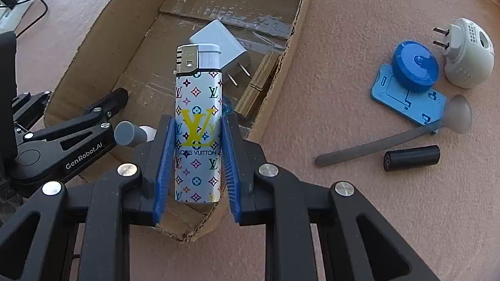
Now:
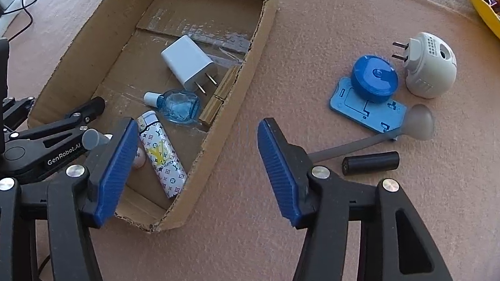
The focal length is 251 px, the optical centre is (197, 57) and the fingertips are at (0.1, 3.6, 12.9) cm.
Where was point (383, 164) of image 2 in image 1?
[424, 158]
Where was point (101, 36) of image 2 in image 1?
[122, 21]
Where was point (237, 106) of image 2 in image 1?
[276, 96]
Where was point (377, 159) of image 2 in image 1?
[417, 153]
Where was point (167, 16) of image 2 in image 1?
out of view
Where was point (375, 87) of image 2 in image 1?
[416, 75]
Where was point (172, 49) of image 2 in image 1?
[201, 35]
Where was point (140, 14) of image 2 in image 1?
out of view
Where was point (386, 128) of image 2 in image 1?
[427, 120]
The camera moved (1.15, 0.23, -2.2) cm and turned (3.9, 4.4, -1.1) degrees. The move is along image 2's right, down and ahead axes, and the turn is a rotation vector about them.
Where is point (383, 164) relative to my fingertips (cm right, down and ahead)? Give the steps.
In image 1: (424, 158)
Lens distortion: too large to triangulate
Estimated depth ~ 15.0 cm
Right of the camera ~ 15.3 cm
Down from the camera ~ 8.8 cm
From the fingertips = (right, down, depth) - fingertips = (15.3, 8.8, 15.0) - (0.1, 3.6, 12.9) = (15.2, 5.2, 2.1) cm
Between the fingers? no
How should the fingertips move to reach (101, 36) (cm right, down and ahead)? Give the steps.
In image 1: (122, 21)
Lens distortion: small
Without the rotation = (122, 21) rotated by (-3.9, -4.4, 1.1) degrees = (102, 36)
Parallax in x = 102 - 101 = 1 px, too small to triangulate
Estimated depth ~ 26.7 cm
Right of the camera ~ -10.7 cm
Down from the camera ~ -2.4 cm
From the fingertips = (right, down, depth) - fingertips = (-10.7, -2.4, 26.7) - (0.1, 3.6, 12.9) = (-10.8, -6.0, 13.8) cm
Between the fingers? no
